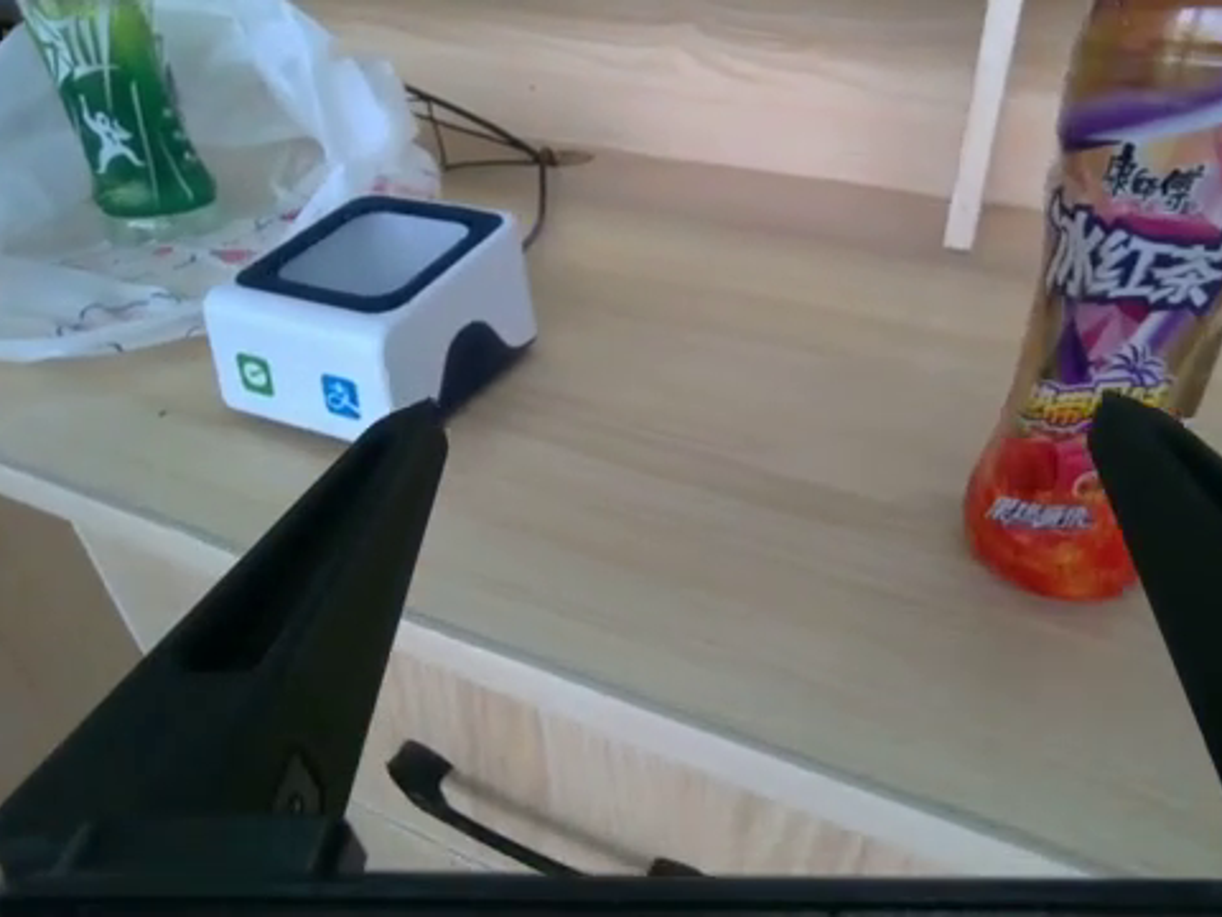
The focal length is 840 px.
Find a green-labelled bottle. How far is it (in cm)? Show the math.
Location: (115, 103)
Edges: (72, 129), (172, 91)
Size in pixels = sqrt((172 - 72)^2 + (129 - 91)^2) = 107 px
True size ≈ 6.4 cm
Depth = focal length * true size / size in pixels = 840 * 6.4 / 107 = 50.2 cm
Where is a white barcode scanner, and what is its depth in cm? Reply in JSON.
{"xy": [372, 322], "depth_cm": 33.1}
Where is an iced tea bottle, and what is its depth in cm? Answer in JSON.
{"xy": [1162, 281], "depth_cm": 21.7}
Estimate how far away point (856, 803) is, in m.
0.224
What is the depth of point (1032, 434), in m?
0.262
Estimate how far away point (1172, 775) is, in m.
0.226
